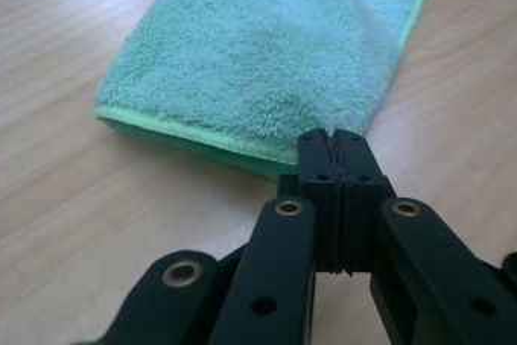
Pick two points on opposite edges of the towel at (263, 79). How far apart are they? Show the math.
Actual span ≈ 14.2 cm
Endpoints: (104, 79), (391, 79)
Apparent span = 391 - 104 = 287 px
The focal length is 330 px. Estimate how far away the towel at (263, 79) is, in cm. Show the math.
Depth = focal length × actual span / apparent span = 330 × 14.2 / 287 = 16.3 cm
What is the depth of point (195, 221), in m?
0.142
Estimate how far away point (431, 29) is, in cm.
20.7
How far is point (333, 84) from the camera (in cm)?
15.9
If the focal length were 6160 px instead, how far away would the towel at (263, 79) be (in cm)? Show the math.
Depth = focal length × actual span / apparent span = 6160 × 14.2 / 287 = 304.8 cm
